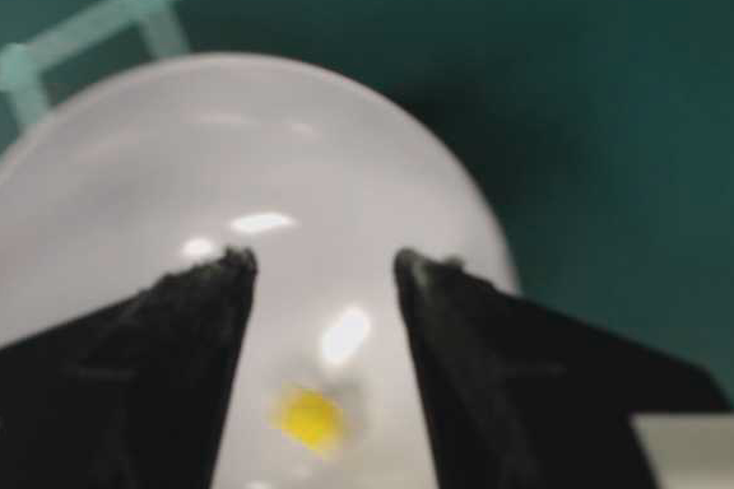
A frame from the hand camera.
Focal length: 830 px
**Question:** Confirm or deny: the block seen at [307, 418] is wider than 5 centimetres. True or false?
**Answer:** false

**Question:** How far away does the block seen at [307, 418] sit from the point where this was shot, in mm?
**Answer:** 269 millimetres

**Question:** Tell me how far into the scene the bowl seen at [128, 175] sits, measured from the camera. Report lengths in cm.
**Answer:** 25.1 centimetres

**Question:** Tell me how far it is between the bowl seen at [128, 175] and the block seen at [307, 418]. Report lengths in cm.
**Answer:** 9.6 centimetres

